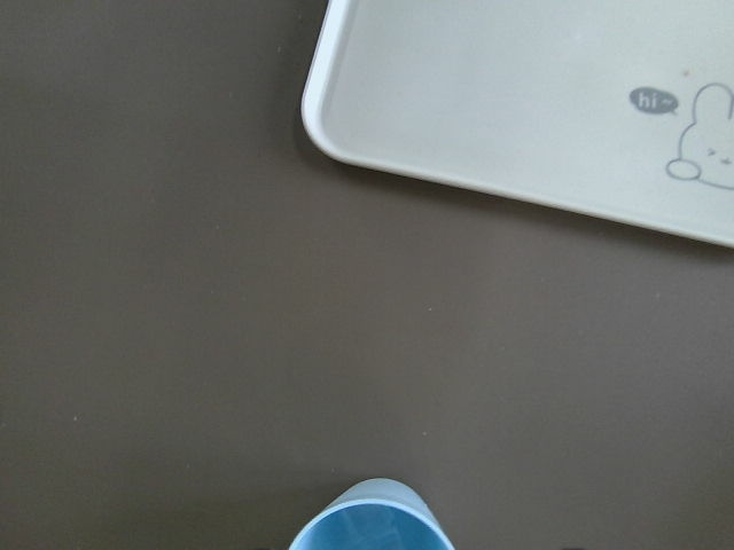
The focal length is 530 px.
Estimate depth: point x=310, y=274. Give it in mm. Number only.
312

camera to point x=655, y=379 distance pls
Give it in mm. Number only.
293

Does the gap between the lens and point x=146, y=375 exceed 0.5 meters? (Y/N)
N

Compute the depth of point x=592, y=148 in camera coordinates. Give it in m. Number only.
0.311

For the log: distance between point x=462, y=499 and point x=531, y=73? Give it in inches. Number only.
9.9

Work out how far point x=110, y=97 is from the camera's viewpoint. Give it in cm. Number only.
33.6

